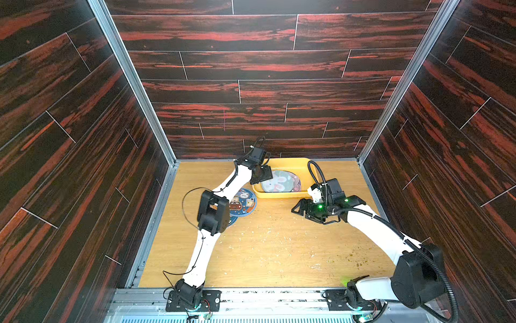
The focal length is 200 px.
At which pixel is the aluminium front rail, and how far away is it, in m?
(124, 306), 0.740 m
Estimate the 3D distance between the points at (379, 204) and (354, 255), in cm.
37.8
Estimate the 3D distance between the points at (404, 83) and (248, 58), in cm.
68.5
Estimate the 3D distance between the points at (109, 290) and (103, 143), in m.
0.54
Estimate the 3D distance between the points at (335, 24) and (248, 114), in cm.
48.8
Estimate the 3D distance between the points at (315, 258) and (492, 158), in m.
0.65
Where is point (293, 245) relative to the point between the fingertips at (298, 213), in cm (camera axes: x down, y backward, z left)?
14.9, -4.4, 1.7
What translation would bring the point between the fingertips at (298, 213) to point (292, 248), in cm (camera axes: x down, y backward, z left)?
16.2, -3.6, 2.2
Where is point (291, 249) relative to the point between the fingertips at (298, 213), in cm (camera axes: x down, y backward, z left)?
16.2, -3.3, 2.8
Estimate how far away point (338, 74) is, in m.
0.85
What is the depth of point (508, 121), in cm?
51.6
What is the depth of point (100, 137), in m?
0.69
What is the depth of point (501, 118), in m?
0.54
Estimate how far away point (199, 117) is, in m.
1.00
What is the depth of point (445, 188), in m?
0.69
